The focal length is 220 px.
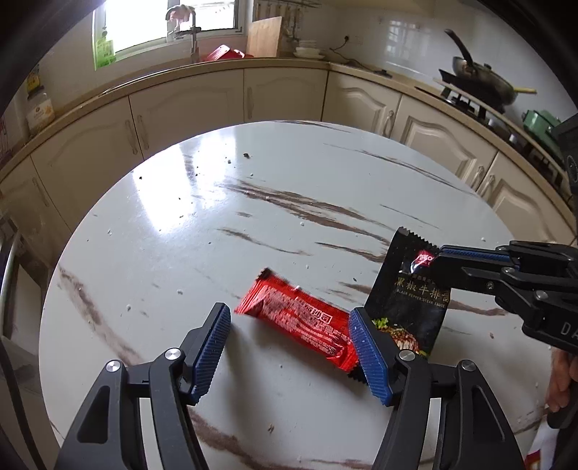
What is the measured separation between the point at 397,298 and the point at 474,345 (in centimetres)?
10.4

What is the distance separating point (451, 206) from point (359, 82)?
831 mm

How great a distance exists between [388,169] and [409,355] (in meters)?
0.279

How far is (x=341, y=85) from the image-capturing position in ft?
2.684

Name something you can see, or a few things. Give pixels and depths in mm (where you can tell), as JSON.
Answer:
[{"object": "black sauce packet", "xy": [408, 292], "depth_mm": 124}, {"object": "red snack wrapper", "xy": [299, 319], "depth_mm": 128}, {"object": "round marble table", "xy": [217, 225], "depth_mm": 191}, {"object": "wok", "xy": [483, 81]}]

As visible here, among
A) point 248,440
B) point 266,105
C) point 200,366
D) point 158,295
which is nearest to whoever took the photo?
point 200,366

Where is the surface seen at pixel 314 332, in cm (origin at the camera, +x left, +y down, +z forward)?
(-1.2, 4.1, 12.4)

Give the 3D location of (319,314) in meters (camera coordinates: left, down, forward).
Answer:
(-0.015, 0.032, 0.129)

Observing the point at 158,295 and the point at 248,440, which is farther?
the point at 158,295

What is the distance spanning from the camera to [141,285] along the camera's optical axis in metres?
0.148

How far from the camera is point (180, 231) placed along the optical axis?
18.3 centimetres

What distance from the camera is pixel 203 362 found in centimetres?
8.0

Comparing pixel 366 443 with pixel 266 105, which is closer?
pixel 366 443

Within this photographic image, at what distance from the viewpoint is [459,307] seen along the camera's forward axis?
6.29 inches

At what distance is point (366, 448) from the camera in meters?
0.095

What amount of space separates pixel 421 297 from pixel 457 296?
8.6 centimetres

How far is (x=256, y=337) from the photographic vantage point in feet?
0.446

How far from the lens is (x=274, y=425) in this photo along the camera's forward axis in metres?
0.104
